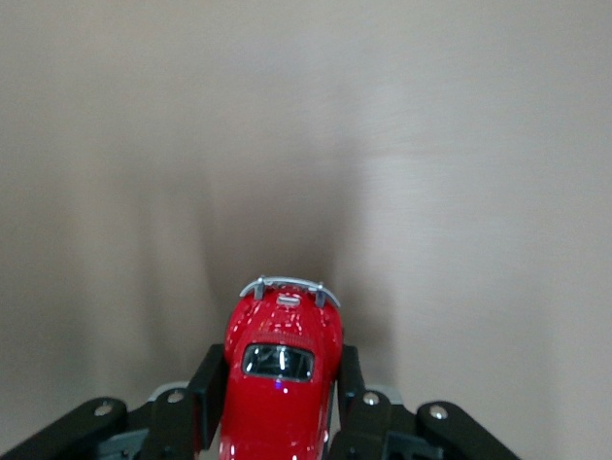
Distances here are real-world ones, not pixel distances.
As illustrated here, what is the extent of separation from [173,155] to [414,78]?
114mm

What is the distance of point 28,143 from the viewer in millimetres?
176

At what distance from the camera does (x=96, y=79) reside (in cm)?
17.2

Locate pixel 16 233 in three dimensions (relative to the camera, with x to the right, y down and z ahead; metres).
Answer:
(-0.139, 0.002, 0.180)

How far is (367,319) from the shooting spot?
0.582 feet

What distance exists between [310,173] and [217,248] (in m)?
0.056

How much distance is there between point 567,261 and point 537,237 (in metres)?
0.018

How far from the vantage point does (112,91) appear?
172mm

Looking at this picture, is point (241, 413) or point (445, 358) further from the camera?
point (445, 358)

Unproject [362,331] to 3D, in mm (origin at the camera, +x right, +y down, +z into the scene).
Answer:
(27, 48, 178)

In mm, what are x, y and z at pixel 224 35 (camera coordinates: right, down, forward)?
(-36, -87, 168)

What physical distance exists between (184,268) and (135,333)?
0.041 meters

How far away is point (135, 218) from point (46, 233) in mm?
45

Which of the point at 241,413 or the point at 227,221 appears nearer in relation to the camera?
the point at 241,413

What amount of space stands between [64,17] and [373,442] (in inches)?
8.22

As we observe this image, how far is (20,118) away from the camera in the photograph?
0.573 ft

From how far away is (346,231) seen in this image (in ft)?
0.570

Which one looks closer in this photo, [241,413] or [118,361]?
[241,413]

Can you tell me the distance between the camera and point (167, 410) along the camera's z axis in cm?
11.0

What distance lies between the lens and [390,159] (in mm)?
170

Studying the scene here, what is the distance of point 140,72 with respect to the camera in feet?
0.560
